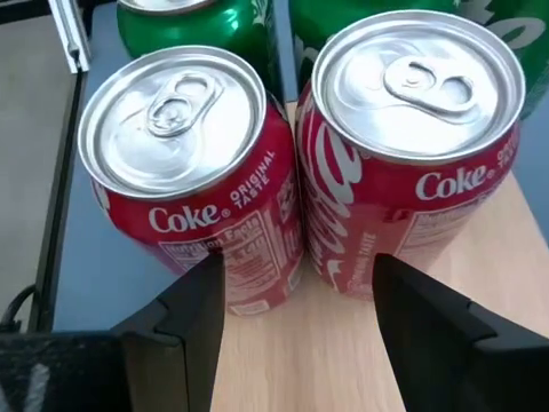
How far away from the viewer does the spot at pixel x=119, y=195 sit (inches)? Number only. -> 3.6
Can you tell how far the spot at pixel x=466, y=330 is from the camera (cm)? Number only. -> 6.4
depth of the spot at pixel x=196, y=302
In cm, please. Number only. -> 7.2
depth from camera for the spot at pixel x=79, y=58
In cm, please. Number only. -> 36.9
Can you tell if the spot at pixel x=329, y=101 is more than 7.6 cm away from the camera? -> yes
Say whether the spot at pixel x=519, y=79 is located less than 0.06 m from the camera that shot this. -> no
